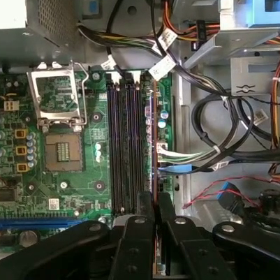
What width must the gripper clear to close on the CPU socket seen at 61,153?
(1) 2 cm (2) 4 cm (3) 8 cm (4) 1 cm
2
